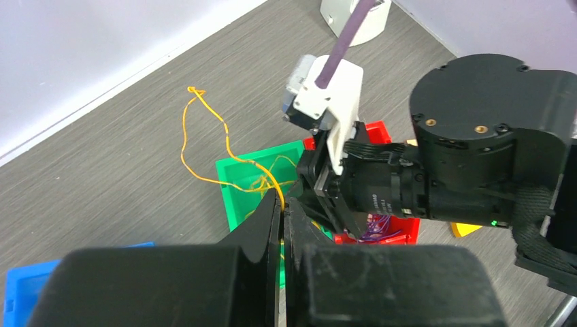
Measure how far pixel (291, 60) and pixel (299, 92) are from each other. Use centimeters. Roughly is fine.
38 centimeters.
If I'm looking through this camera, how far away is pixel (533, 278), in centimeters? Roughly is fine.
44 centimeters.
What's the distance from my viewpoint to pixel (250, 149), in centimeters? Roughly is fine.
48 centimeters.
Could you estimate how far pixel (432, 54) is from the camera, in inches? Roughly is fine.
22 inches.
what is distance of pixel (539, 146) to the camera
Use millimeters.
126 millimeters.
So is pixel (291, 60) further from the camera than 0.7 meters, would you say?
No.
